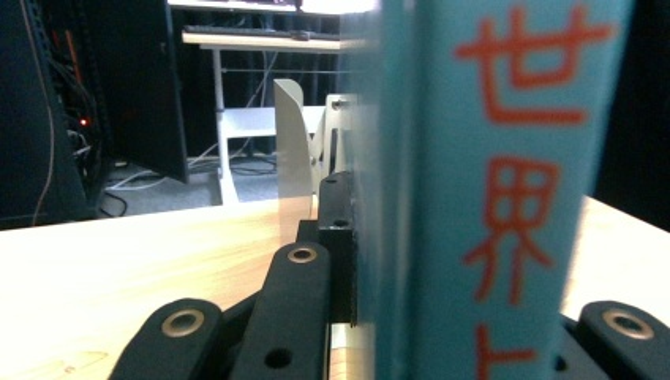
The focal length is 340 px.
How far from the camera would you say the spot at column 267, row 154 is, in m? A rough figure will do.

2.2 m

which is deeper the spot at column 78, row 106 or the spot at column 267, row 67

the spot at column 267, row 67

Work out how far the spot at column 640, row 300 is from the spot at column 267, row 67. In m, please. A rough figure will do.

1.8 m

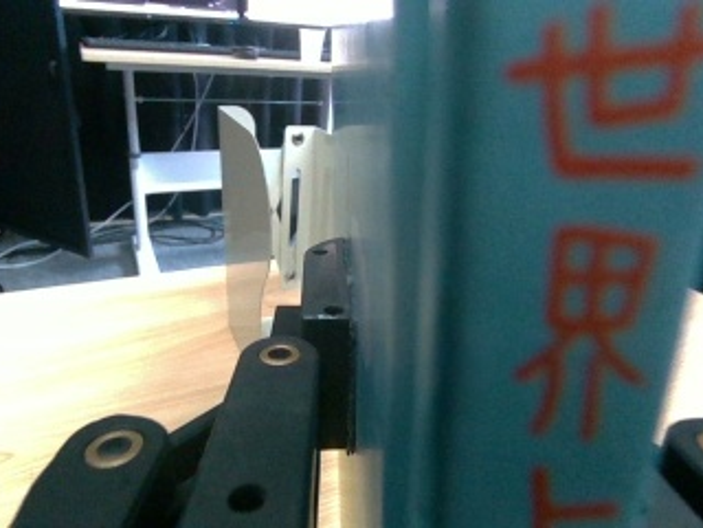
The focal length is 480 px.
How far from the camera would you say the spot at column 249, row 262 is, in m? A rough figure will do.

0.3 m

which is deeper the spot at column 231, row 434 or the spot at column 211, row 86

the spot at column 211, row 86

Work out how far the spot at column 231, row 434 is from the spot at column 126, row 309. In m, please. A rough figure will do.

0.4 m

